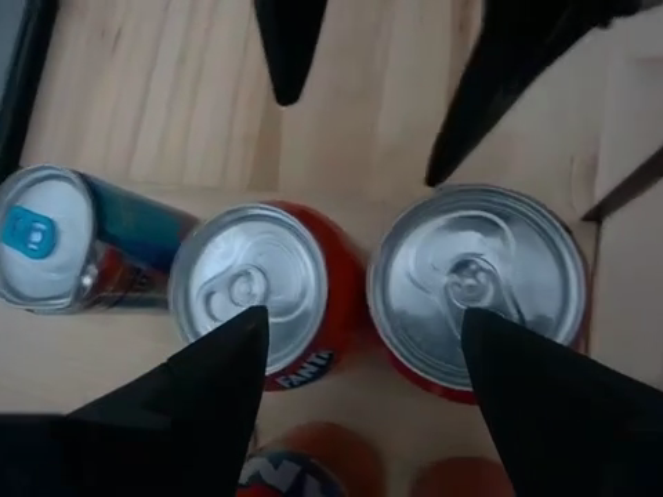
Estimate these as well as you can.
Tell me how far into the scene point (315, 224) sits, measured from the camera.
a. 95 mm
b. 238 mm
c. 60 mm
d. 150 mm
d
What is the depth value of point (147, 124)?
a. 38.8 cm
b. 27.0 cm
a
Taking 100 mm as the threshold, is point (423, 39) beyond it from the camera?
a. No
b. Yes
b
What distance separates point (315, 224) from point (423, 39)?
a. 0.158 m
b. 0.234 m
b
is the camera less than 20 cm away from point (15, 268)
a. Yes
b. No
a
